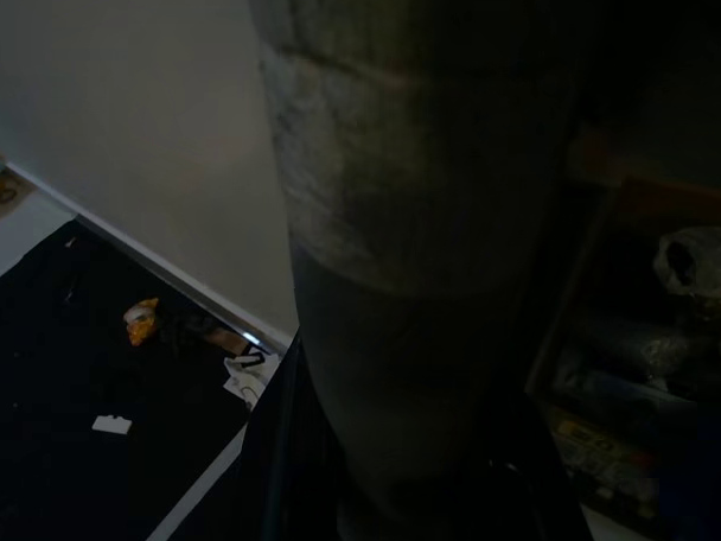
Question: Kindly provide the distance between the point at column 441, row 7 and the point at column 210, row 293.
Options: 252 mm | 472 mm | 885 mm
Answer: 885 mm

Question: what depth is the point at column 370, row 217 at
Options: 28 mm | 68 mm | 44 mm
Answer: 68 mm

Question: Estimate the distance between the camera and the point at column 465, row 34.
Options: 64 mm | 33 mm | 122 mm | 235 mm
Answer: 64 mm

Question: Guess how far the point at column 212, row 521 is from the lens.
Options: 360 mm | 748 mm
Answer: 748 mm

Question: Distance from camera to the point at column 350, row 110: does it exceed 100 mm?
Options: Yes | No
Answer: No

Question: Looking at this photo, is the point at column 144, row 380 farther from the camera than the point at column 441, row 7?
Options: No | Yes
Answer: Yes

